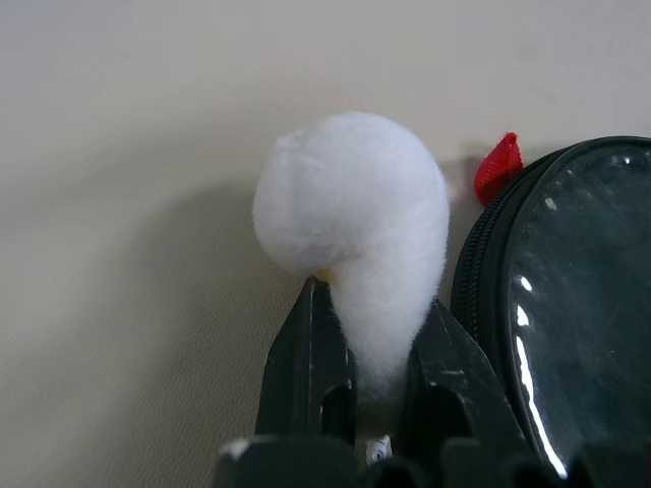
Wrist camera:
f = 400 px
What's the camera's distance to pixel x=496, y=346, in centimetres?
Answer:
9.8 cm
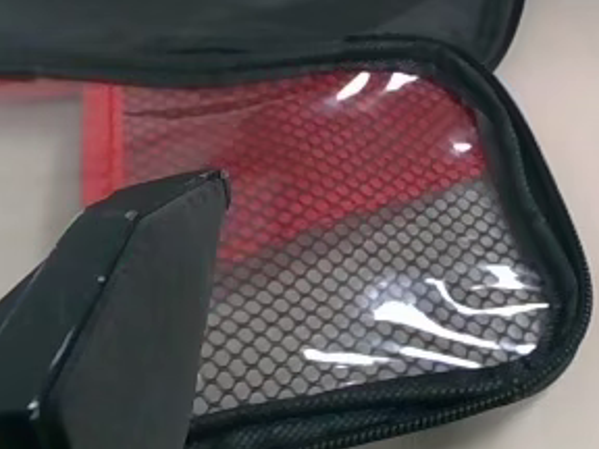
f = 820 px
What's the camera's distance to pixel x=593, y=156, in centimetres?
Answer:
23.4 cm
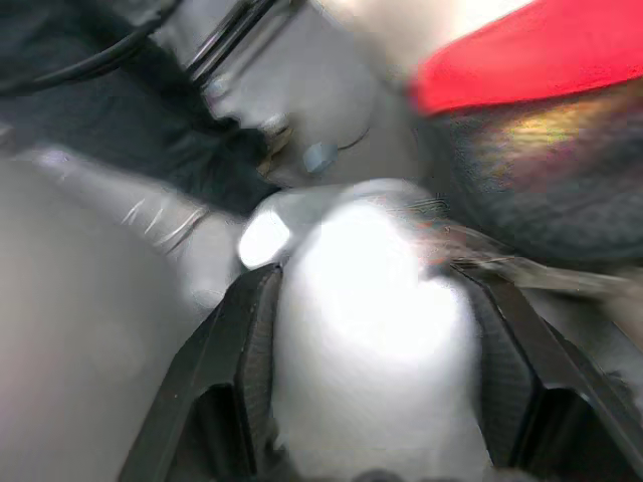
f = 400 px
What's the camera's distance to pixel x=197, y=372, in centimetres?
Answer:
6.6 cm
